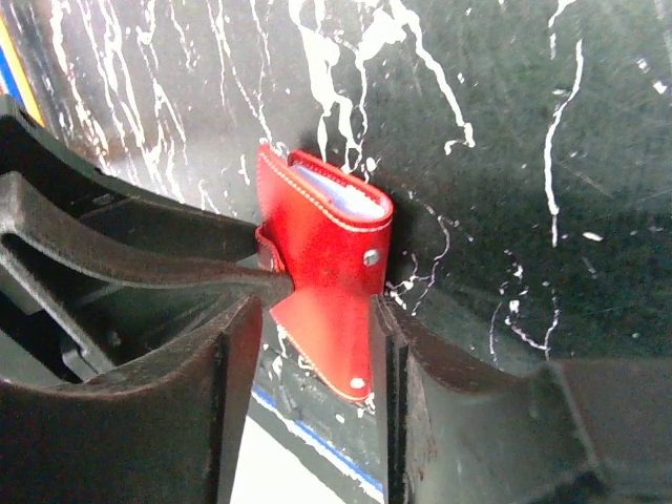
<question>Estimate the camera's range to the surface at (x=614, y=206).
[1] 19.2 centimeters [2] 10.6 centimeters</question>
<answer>2</answer>
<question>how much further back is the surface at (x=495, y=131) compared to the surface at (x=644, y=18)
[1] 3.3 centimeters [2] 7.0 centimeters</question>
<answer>1</answer>
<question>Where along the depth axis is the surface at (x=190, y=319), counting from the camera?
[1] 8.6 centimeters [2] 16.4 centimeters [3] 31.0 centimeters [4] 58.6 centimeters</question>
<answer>2</answer>
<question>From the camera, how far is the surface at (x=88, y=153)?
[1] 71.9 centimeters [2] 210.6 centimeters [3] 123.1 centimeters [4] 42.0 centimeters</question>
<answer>4</answer>
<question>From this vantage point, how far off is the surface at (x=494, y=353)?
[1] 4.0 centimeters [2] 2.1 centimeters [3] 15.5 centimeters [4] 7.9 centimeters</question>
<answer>3</answer>
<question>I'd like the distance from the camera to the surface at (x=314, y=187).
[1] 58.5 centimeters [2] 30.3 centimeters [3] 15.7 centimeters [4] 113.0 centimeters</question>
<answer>3</answer>
